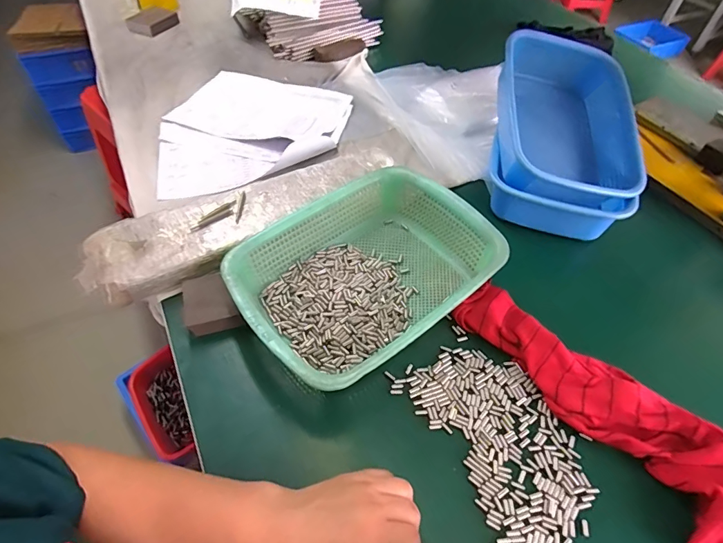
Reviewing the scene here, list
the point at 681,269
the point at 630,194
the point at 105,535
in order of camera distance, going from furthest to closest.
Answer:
1. the point at 681,269
2. the point at 630,194
3. the point at 105,535

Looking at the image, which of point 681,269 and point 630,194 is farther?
point 681,269

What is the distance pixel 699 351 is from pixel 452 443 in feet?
1.660

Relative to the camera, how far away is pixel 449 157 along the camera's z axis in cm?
76.3

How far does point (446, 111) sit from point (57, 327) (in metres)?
1.588

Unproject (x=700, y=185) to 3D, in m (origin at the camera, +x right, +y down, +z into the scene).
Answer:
(0.550, -0.140, 0.676)

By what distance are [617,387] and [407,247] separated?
29.7 cm

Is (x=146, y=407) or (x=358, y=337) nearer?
(x=358, y=337)

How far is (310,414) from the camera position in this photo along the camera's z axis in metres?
0.449

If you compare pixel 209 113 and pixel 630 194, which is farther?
pixel 209 113

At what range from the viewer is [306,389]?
466 mm

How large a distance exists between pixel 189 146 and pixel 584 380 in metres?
0.686

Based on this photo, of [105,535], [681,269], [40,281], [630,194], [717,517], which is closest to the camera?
[105,535]

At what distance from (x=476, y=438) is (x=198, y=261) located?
1.260ft

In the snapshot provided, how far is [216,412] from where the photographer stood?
432 millimetres

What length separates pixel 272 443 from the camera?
0.419m

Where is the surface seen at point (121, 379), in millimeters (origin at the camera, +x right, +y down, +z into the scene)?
(-619, 279, 1083)

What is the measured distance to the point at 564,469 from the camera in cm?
41.8

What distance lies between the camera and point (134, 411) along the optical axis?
1.063 m

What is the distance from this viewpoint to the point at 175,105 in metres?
0.786

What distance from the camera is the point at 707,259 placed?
657 mm

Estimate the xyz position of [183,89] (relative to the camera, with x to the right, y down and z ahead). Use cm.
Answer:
(-34.6, -35.3, 81.6)

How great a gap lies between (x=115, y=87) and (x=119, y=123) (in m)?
0.120
